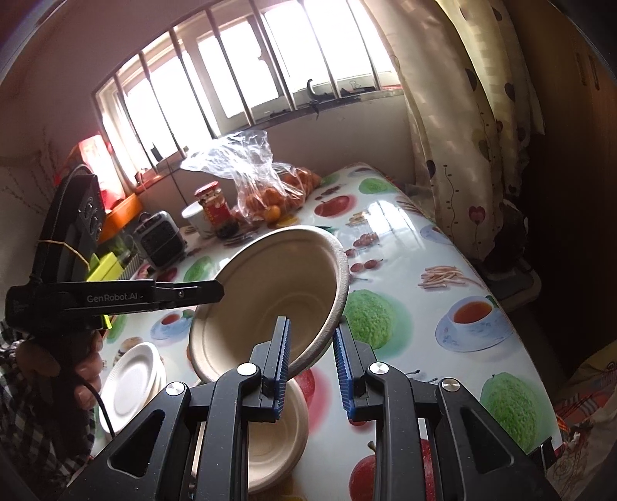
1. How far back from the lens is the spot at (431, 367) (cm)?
18.6
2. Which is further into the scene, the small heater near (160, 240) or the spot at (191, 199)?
spot at (191, 199)
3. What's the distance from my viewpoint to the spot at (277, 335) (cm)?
10.2
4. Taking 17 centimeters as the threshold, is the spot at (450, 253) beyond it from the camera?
yes
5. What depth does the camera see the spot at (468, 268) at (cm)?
25.6
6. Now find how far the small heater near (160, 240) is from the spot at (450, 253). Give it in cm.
61.3
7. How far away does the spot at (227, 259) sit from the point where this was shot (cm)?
47.2
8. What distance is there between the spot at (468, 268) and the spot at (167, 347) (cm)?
46.0
